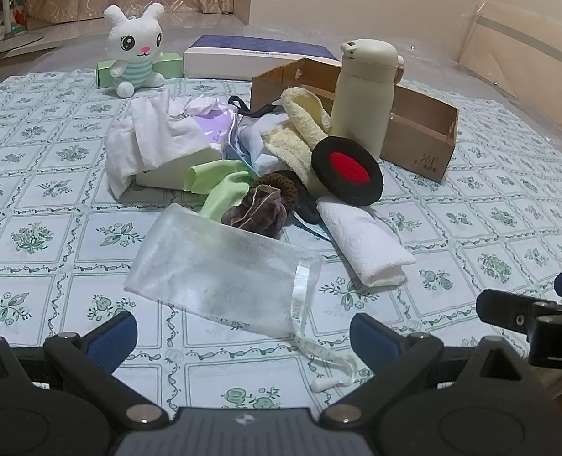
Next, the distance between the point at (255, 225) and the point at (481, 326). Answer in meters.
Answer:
0.236 m
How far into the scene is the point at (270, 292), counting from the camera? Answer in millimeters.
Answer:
278 mm
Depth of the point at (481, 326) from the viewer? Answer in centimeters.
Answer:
27.6 cm
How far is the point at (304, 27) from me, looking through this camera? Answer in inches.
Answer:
53.9 in
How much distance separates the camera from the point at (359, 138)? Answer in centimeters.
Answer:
36.2 cm
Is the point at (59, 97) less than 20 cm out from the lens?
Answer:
no
